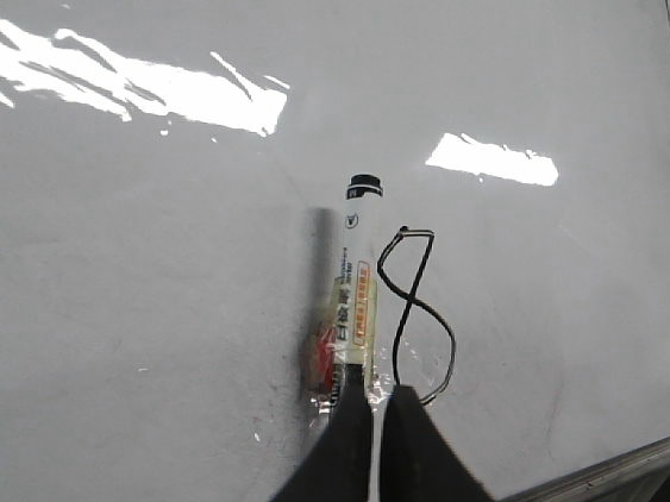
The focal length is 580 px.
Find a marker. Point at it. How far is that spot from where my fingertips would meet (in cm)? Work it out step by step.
Where the fingertips would meet: at (379, 428), depth: about 11.6 cm
Marker: at (352, 326), depth: about 23.0 cm
Ahead = object depth - fingertip depth = 23.0 - 11.6 = 11.4 cm
Right of the fingertips: about -1.1 cm
Down from the fingertips: about -0.8 cm
Total distance = sqrt(ahead^2 + right^2 + down^2) = sqrt(11.4^2 + (-1.1)^2 + (-0.8)^2) = 11.5 cm
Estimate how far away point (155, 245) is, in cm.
20.8
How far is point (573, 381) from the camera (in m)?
0.385
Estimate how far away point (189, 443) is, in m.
0.206
